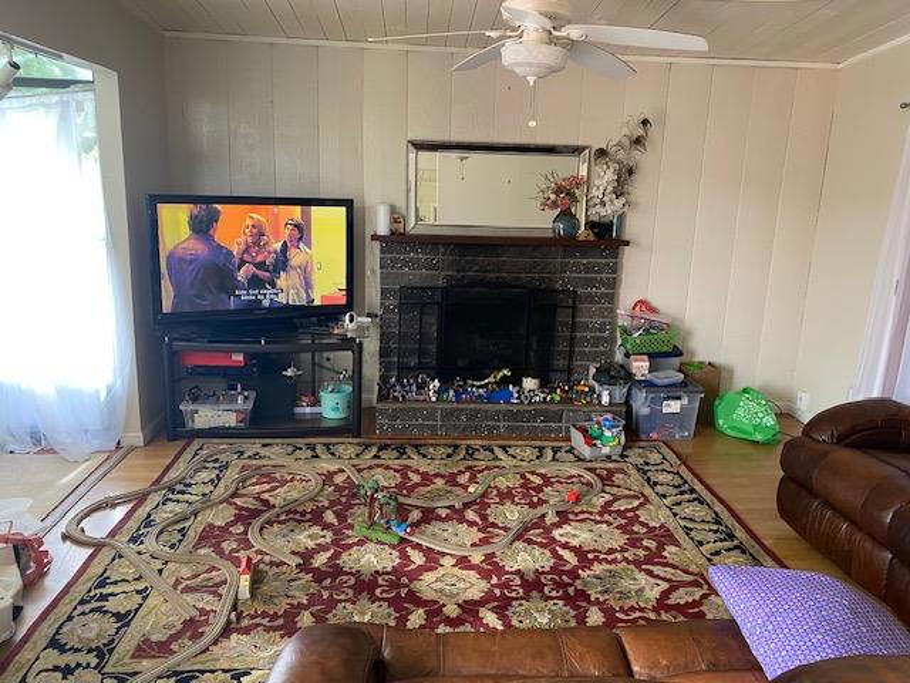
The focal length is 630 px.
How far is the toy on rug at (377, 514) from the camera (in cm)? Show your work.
Opposite edges: (375, 478), (375, 541)
True span ~ 28.2 cm
Span in pixels = 541 - 478 = 63 px
Distance = focal length * true span / span in pixels = 630 * 28.2 / 63 = 282.0 cm
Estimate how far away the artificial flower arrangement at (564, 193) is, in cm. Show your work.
Opposite edges: (537, 191), (584, 191)
True span ~ 30.4 cm
Span in pixels = 584 - 537 = 47 px
Distance = focal length * true span / span in pixels = 630 * 30.4 / 47 = 407.5 cm
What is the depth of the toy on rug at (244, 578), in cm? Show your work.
Opposite edges: (246, 556), (244, 600)
True span ~ 16.3 cm
Span in pixels = sqrt((246 - 244)**2 + (600 - 556)**2) = 44 px
Distance = focal length * true span / span in pixels = 630 * 16.3 / 44 = 233.4 cm
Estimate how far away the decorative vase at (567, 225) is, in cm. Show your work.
Opposite edges: (570, 208), (570, 238)
True span ~ 19.3 cm
Span in pixels = 238 - 208 = 30 px
Distance = focal length * true span / span in pixels = 630 * 19.3 / 30 = 405.3 cm
